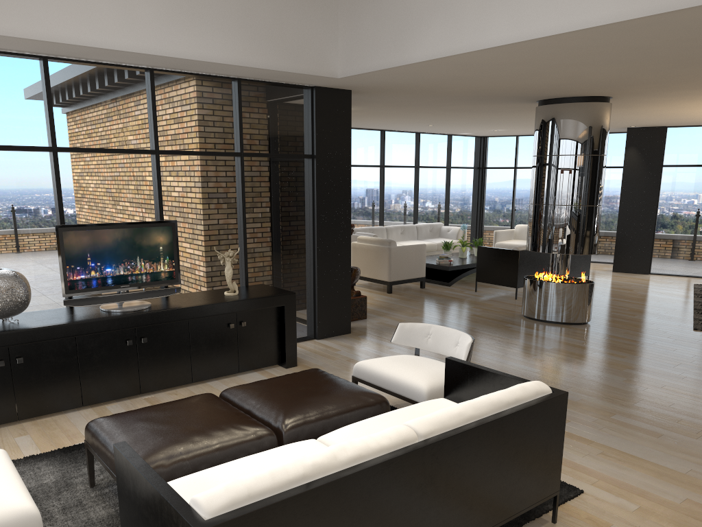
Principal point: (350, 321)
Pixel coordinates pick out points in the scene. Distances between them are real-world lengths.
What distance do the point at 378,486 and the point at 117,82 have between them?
4.45 m

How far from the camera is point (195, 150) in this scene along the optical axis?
573cm

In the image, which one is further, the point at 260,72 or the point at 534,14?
the point at 260,72

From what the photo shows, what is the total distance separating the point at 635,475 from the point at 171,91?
488 cm

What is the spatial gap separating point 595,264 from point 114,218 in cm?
1063

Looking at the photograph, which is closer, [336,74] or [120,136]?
[120,136]

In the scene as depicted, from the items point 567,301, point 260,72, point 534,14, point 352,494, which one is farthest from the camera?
point 567,301

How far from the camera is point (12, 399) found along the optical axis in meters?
4.49

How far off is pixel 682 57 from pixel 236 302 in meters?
4.15

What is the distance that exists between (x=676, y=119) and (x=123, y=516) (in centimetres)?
1032

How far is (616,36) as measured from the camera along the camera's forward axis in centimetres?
404

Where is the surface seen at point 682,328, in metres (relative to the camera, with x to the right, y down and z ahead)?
(4.12, 0.08, 7.52)

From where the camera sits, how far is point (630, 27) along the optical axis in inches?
150

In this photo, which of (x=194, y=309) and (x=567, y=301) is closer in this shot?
(x=194, y=309)

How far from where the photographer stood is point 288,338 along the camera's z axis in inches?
230

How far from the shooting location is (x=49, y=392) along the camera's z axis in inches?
183

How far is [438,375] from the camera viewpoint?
4.31 meters

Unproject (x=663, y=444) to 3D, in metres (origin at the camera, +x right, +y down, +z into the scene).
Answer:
(2.19, 0.86, 4.24)

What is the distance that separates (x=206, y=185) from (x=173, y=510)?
4384 mm

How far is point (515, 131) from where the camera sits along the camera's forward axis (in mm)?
12419

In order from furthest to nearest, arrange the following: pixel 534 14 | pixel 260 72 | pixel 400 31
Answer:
pixel 260 72 > pixel 400 31 > pixel 534 14

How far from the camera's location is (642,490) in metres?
3.62

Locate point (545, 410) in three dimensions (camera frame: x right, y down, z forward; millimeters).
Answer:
(961, 440, 2993)
